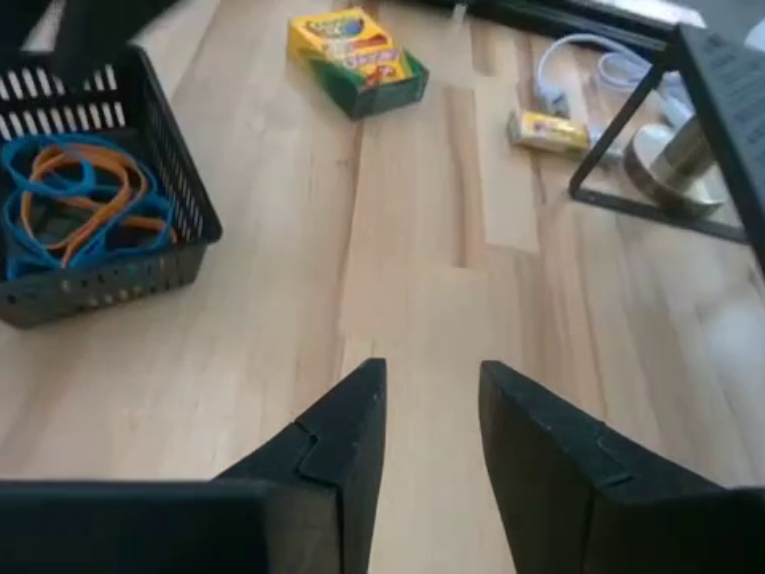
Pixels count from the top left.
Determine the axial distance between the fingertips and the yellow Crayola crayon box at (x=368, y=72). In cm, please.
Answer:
32.9 centimeters.
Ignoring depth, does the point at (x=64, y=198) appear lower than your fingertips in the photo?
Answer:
No.
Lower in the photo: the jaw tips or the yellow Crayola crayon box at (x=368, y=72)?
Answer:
The jaw tips.
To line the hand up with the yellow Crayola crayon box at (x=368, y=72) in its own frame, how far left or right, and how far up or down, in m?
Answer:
0.031 meters left, 0.072 meters up.
